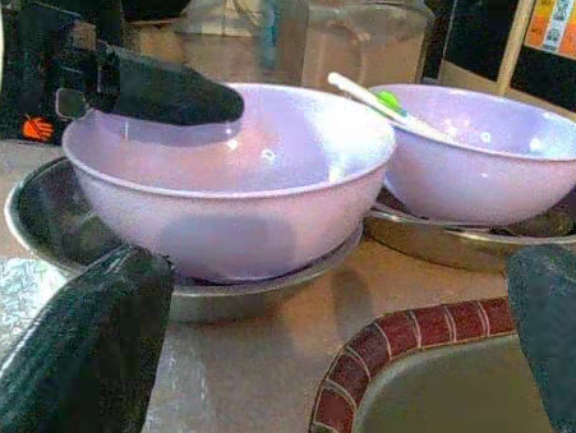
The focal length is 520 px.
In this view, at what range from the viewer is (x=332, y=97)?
0.28 m

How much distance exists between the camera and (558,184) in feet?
0.88

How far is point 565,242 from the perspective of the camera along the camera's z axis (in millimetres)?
249

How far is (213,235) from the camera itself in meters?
0.18

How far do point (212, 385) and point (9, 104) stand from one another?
140 millimetres

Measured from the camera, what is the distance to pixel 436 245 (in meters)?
0.26

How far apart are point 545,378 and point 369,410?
0.431 ft

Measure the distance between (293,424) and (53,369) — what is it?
0.419 ft

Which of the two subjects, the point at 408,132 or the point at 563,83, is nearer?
the point at 408,132

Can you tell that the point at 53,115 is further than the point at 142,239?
Yes

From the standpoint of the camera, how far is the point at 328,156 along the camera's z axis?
27.5cm

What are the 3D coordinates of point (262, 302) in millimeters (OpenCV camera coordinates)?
(-10, 34, 205)

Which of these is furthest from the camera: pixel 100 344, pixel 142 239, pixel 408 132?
pixel 408 132

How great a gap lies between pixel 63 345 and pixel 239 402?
0.13 meters

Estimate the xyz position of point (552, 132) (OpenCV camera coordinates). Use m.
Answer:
(0.172, -0.055, 0.329)

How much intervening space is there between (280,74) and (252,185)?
8.93 inches

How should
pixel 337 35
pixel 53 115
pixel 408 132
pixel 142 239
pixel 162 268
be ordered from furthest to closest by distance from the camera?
1. pixel 337 35
2. pixel 408 132
3. pixel 53 115
4. pixel 142 239
5. pixel 162 268

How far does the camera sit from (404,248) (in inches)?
10.80

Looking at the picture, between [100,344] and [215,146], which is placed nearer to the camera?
[100,344]

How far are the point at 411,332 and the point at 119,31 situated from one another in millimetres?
365

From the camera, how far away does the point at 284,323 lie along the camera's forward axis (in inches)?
8.64

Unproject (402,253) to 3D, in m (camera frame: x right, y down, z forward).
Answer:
(0.063, 0.020, 0.279)

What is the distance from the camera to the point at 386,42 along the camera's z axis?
415 millimetres
